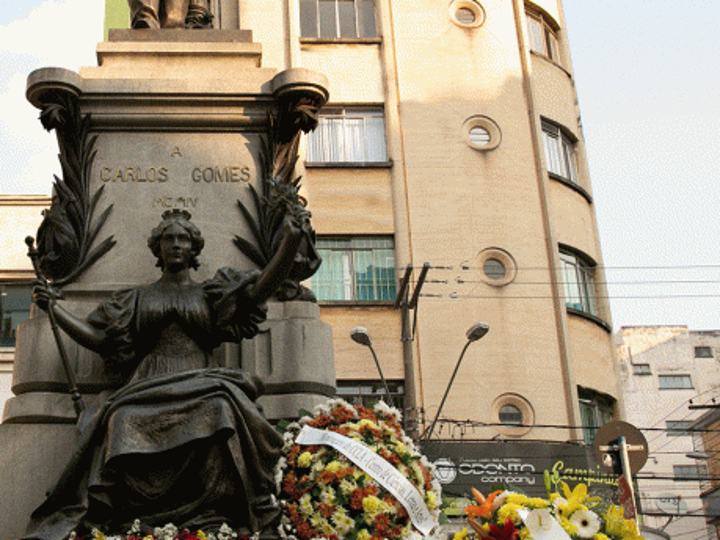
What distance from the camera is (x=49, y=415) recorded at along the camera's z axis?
7.89m

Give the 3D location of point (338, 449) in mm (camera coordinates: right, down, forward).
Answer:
(-141, 1069, 7177)

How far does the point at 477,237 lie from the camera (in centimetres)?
3004

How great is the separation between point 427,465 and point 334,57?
82.4ft

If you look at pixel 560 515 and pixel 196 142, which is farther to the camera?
pixel 196 142

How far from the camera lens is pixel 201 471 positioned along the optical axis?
22.7 ft

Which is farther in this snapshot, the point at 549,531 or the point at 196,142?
the point at 196,142

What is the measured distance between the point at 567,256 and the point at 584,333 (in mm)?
2256

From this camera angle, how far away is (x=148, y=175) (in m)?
9.09

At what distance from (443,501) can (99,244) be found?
3251 mm

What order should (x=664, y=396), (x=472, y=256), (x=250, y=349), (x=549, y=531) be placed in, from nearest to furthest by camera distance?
(x=549, y=531), (x=250, y=349), (x=472, y=256), (x=664, y=396)

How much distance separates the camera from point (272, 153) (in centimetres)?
928

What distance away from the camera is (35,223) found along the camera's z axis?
27.8 meters

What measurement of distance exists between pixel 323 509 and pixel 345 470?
268 mm

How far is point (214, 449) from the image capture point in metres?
6.92

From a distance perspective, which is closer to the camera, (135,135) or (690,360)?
(135,135)

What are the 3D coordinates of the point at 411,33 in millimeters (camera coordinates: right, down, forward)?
(1373, -6392, 32207)

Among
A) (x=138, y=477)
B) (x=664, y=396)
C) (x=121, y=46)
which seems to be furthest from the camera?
(x=664, y=396)

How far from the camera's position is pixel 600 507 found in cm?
493

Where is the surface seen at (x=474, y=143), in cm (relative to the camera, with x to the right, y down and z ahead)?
(291, -329, 3120)

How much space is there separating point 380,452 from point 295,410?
973 millimetres

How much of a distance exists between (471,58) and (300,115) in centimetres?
2372

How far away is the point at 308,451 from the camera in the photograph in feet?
23.8
